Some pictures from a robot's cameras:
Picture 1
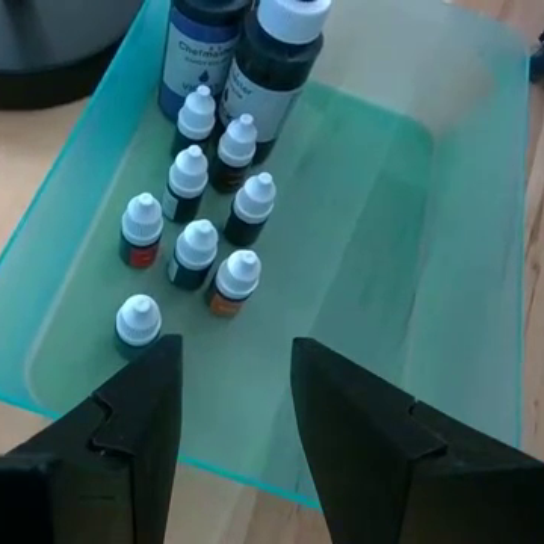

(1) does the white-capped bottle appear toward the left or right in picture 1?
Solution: left
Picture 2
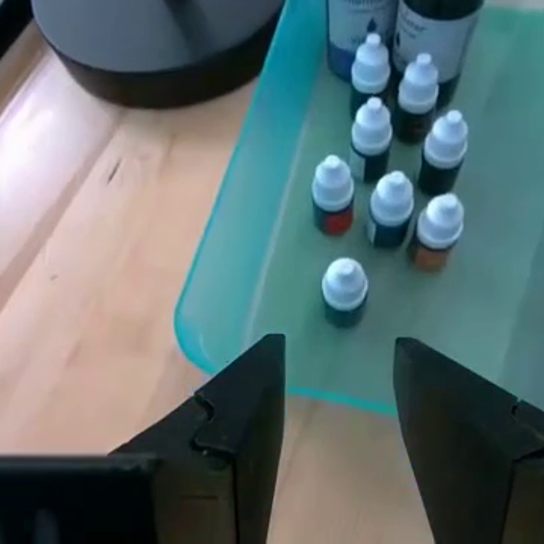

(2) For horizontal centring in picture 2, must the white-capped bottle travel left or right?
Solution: left
